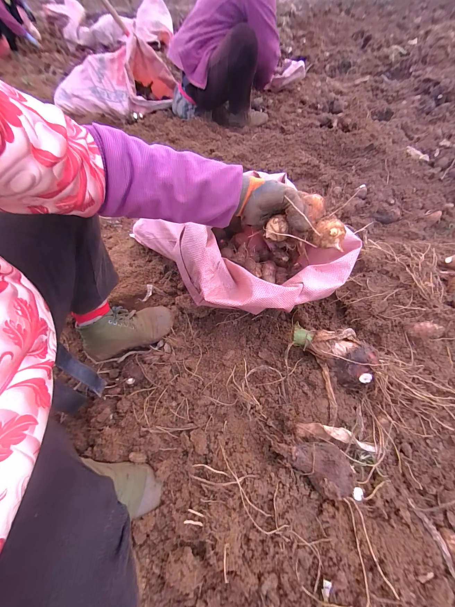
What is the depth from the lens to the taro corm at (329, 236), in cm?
36.2
